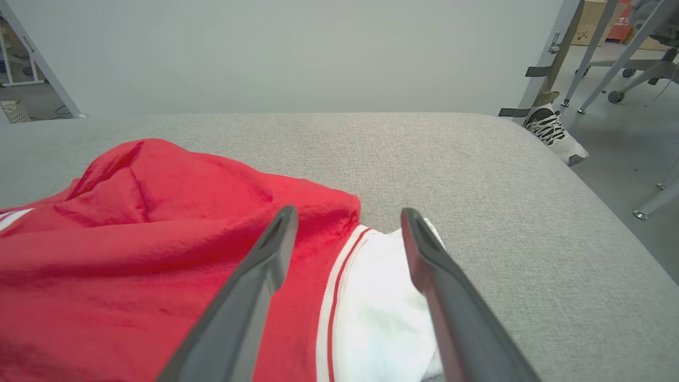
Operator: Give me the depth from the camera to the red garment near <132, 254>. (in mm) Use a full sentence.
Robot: The depth at the red garment near <132, 254> is 182 mm.
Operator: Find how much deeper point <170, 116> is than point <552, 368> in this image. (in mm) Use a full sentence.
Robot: The depth of point <170, 116> exceeds that of point <552, 368> by 262 mm.
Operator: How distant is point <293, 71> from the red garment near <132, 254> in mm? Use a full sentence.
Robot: A string stretched from the red garment near <132, 254> to point <293, 71> would measure 504 mm.
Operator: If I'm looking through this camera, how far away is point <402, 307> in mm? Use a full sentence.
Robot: As far as I can tell, point <402, 307> is 177 mm from the camera.
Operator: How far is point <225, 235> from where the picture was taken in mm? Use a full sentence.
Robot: The depth of point <225, 235> is 188 mm.
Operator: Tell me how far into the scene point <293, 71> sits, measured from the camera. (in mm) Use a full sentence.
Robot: The estimated depth of point <293, 71> from the camera is 575 mm.
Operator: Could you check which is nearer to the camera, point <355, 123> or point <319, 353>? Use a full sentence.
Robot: Of point <355, 123> and point <319, 353>, the camera is closer to point <319, 353>.
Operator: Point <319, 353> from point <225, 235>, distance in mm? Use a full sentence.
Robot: Taking depth into account, point <319, 353> and point <225, 235> are 102 mm apart.
